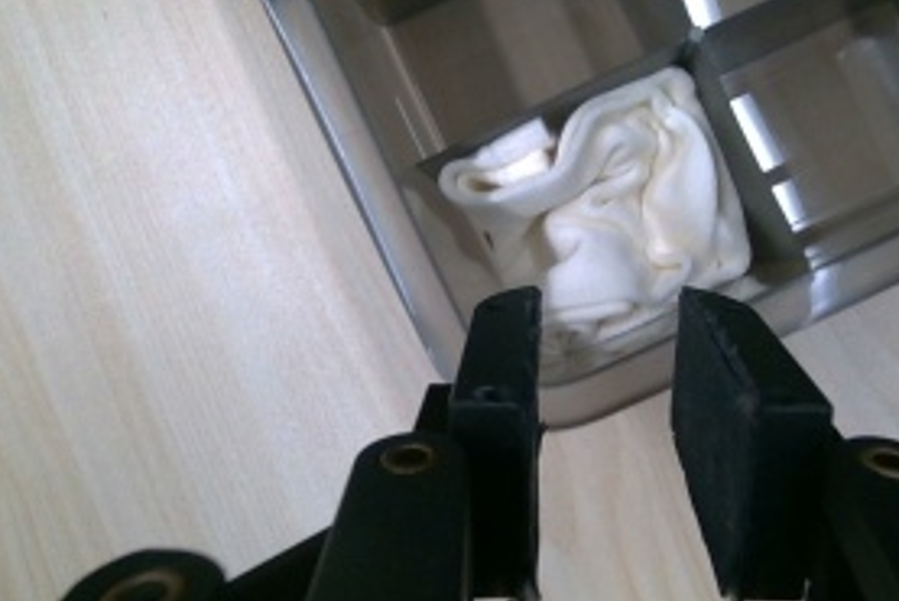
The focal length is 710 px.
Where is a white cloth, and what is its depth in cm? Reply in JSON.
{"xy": [608, 219], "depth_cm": 18.2}
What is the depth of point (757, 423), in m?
0.070
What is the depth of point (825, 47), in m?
0.214
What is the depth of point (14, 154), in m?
0.225
